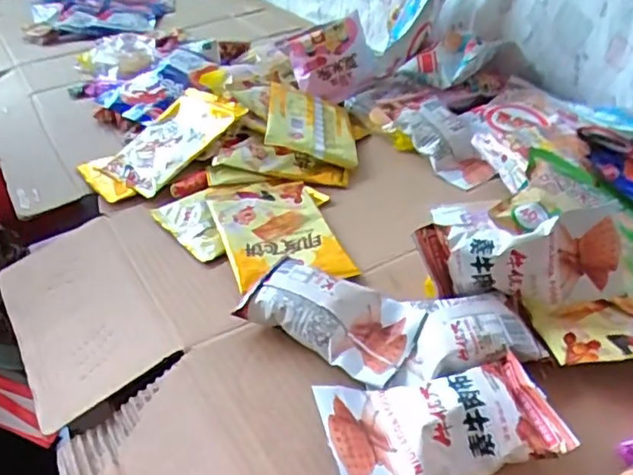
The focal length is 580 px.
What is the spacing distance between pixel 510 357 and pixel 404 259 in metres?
0.150

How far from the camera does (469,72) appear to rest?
0.701 meters

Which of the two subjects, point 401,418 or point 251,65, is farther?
point 251,65

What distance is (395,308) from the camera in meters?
0.449

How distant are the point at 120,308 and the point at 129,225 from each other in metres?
0.112

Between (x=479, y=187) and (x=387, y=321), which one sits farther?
(x=479, y=187)

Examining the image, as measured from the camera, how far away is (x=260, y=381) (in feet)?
1.371

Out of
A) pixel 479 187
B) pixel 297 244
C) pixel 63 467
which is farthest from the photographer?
pixel 479 187

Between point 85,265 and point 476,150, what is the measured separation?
0.413 metres

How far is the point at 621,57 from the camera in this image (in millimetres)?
624

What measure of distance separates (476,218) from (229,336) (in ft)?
0.780

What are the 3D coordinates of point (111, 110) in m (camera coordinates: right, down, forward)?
(-0.275, -0.171, 0.766)

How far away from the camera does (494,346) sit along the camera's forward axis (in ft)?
1.329

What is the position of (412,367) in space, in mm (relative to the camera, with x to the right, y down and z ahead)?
(67, 91, 413)

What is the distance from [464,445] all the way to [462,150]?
35.2 cm

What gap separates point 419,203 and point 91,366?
35.3 cm

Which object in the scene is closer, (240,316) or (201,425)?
(201,425)

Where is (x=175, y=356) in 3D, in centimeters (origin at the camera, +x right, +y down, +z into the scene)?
(-10.6, 9.0, 43.3)

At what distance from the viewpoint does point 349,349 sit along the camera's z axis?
0.415 meters

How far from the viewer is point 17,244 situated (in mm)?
877

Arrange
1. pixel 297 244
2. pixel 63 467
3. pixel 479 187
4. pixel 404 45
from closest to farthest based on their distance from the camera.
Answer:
pixel 63 467
pixel 297 244
pixel 479 187
pixel 404 45

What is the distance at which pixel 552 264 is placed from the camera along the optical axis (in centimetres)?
42.1

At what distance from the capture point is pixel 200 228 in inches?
21.93
